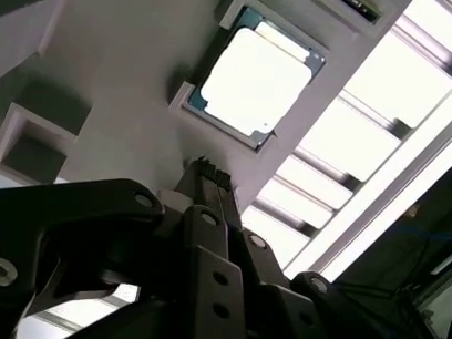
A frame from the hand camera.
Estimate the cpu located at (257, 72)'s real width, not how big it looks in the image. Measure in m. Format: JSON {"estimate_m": 0.044}
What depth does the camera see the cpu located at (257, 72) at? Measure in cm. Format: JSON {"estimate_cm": 20.7}
